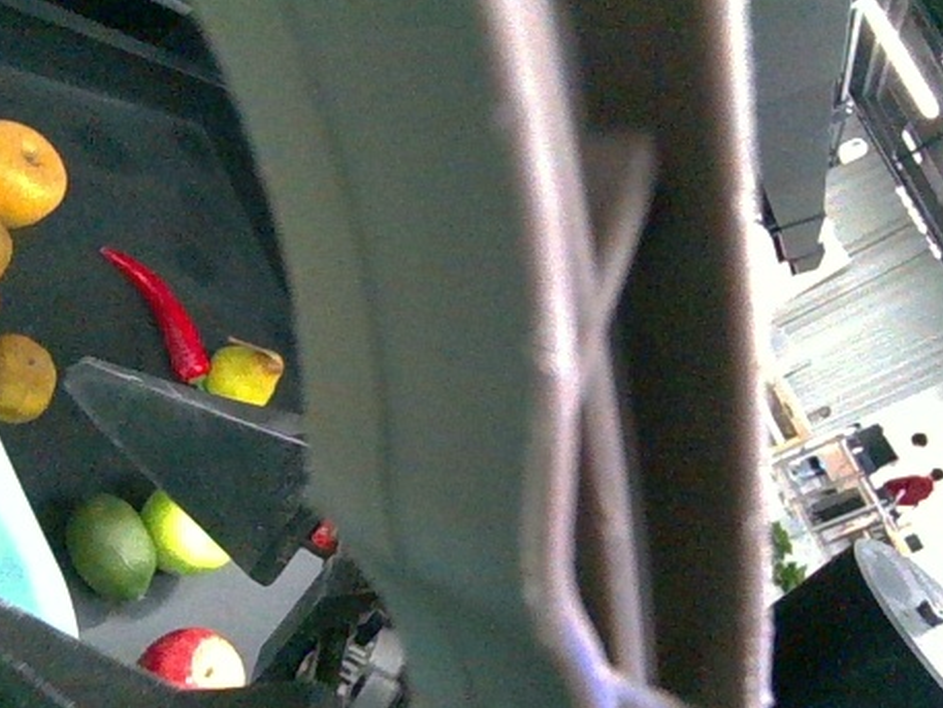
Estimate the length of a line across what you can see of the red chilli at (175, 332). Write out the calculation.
Physical size ≈ 12.3 cm
Edge pixels: (128, 254), (201, 376)
Size in pixels = √((201 - 128)² + (376 - 254)²) = 142 px
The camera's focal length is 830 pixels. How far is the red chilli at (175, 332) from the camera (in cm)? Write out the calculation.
Depth = focal length × physical size / size in pixels = 830 × 12.3 / 142 = 71.9 cm
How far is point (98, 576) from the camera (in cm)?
54.1
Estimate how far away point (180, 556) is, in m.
0.583
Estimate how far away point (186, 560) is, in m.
0.587
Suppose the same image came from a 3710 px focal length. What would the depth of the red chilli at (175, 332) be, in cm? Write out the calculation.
Depth = focal length × physical size / size in pixels = 3710 × 12.3 / 142 = 321.4 cm
